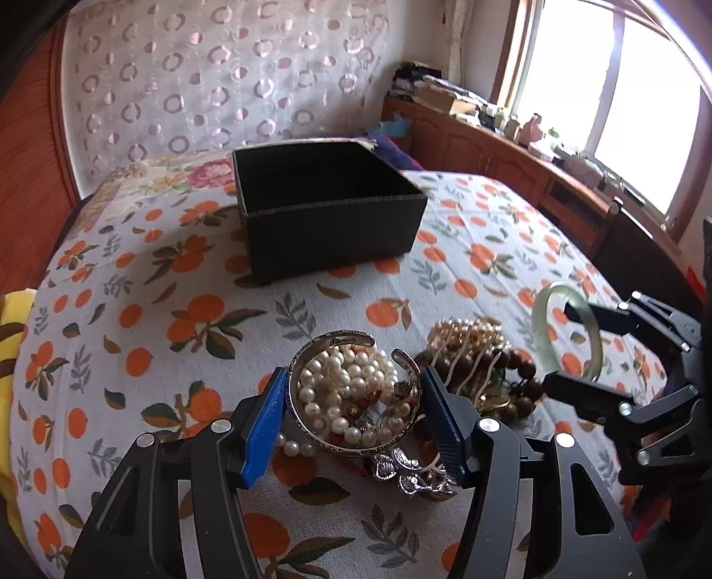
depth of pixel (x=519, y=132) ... 117.1 cm
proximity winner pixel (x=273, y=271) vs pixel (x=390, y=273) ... Pixel (x=273, y=271)
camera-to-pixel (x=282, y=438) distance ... 11.8 cm
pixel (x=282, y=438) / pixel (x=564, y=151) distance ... 181.6 cm
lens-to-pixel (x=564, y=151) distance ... 104.8 cm
